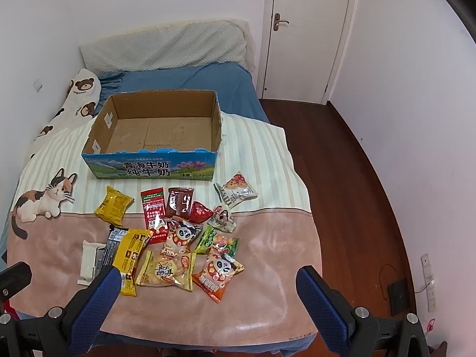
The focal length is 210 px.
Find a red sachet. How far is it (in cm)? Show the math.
Position in the image: (153, 209)
Opposite edges: (144, 217), (165, 214)
Apparent size = √((165 - 144)² + (217 - 214)²) = 21 px
Actual size ≈ 5.7 cm
Depth = focal length × actual size / apparent size = 210 × 5.7 / 21 = 57.0 cm
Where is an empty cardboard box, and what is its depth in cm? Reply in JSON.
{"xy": [155, 132], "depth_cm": 64.6}
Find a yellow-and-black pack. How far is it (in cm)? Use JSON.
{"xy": [128, 258], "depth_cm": 46.2}
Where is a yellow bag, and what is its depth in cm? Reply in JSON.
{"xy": [114, 203], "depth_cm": 51.6}
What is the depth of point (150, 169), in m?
0.521
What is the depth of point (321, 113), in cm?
204.5
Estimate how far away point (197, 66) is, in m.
1.568
